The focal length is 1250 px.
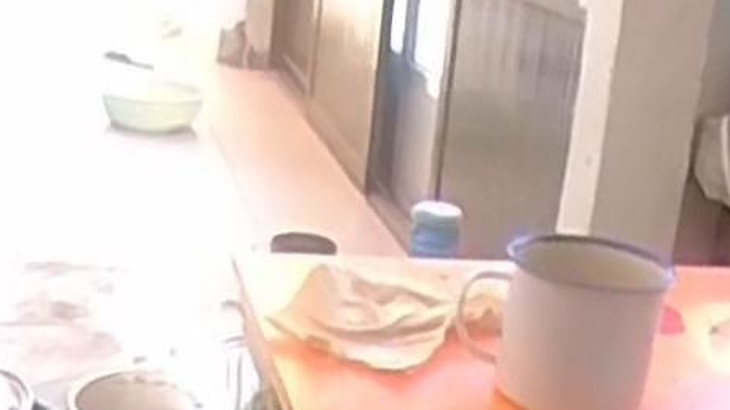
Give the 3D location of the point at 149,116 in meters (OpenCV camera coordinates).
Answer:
(-0.470, -0.193, 2.730)

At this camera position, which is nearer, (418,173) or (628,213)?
(628,213)

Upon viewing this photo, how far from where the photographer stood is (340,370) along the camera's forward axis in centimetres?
80.2

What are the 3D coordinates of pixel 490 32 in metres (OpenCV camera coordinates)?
(0.198, -0.271, 1.974)

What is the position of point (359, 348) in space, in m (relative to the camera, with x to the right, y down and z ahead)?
(-0.004, 0.094, 0.813)

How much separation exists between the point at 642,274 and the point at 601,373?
0.217ft

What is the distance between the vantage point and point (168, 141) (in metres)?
2.819

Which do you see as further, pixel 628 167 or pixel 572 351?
pixel 628 167

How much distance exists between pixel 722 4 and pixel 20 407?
1034 mm

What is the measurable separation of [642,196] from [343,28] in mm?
1197

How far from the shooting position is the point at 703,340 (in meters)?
0.901

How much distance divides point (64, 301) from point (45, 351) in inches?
9.17

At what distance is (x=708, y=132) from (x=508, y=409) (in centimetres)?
49.4

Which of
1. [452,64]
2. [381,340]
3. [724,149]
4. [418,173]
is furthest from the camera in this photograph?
[418,173]

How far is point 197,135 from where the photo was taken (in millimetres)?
2663

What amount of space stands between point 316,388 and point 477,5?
1.192m

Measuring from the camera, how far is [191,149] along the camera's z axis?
8.794 feet

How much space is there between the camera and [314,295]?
0.856 meters

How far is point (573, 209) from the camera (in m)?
1.270

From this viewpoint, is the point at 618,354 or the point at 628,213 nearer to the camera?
the point at 618,354

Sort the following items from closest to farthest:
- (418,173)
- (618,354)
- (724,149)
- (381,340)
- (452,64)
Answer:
(618,354)
(381,340)
(724,149)
(452,64)
(418,173)

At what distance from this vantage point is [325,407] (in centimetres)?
80.1

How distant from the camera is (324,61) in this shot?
95.64 inches
